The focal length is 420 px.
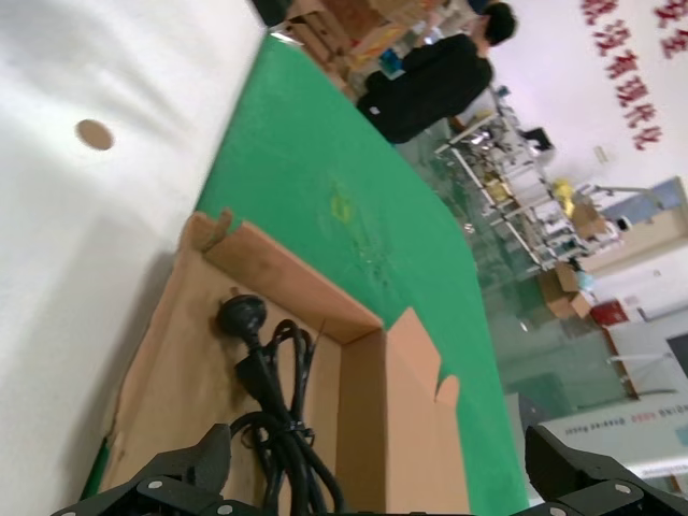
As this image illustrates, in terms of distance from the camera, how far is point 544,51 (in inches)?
170.69

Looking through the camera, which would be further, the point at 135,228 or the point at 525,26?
the point at 525,26

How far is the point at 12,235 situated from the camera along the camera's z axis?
24.3cm

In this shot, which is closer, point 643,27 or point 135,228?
point 135,228

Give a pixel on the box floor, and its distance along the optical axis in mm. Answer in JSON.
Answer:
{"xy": [172, 355], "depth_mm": 280}

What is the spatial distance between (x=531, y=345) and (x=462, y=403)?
3.464m

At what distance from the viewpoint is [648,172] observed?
4.950 metres

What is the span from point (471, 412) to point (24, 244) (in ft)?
1.798

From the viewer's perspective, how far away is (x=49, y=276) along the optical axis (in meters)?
0.250

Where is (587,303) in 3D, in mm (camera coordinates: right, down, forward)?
(2799, 500, 4854)

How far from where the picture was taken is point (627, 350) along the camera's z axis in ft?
18.999

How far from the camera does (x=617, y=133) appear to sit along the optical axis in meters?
4.741

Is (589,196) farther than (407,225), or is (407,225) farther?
(589,196)

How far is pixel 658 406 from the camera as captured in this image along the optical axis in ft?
6.234

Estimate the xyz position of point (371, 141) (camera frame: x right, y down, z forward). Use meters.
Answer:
(0.045, -0.213, 0.753)

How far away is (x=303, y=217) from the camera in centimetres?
47.9

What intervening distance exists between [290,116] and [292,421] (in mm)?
417

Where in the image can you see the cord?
[269,376]

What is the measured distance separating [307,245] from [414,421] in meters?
0.210
